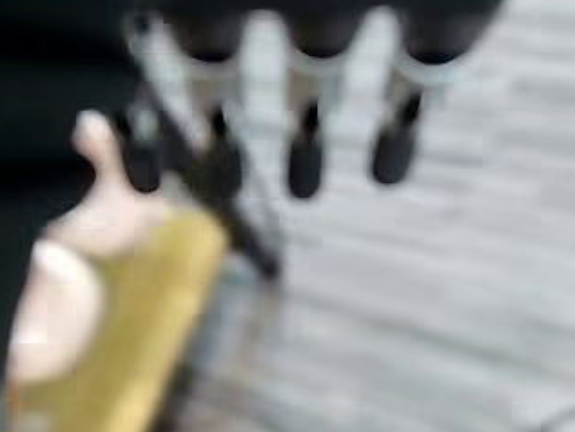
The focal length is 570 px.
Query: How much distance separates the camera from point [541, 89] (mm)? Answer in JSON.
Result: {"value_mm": 776}
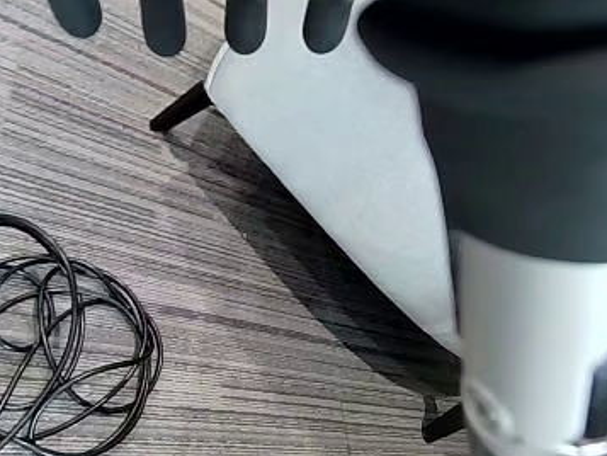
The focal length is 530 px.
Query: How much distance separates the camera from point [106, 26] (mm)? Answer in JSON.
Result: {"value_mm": 753}
